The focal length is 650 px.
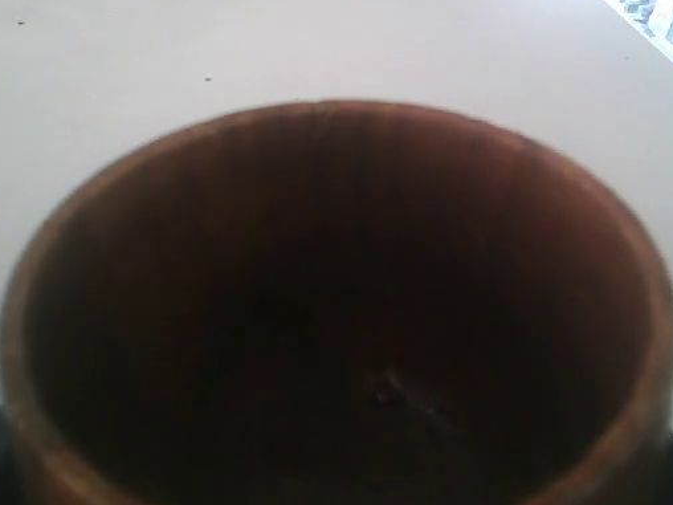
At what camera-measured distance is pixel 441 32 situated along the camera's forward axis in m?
0.289

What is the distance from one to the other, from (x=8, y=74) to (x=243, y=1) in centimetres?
11.2

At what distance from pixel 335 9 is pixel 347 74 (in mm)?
62

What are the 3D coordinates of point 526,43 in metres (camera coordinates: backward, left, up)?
(-0.287, -0.084, 0.093)

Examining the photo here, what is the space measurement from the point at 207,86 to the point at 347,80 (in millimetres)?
54

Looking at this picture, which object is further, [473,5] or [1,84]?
[473,5]

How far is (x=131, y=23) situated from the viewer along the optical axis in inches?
10.69

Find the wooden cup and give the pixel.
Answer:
[333,321]

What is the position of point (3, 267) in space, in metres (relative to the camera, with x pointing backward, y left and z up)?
(-0.166, 0.085, -0.004)

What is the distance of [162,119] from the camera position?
22.0 centimetres

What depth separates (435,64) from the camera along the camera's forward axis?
26.6cm

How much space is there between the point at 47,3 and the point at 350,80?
141mm

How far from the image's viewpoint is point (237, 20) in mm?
282

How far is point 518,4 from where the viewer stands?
31.8 centimetres

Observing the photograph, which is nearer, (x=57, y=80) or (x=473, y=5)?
(x=57, y=80)

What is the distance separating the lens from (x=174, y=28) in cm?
27.2

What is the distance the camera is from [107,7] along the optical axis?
0.280 m
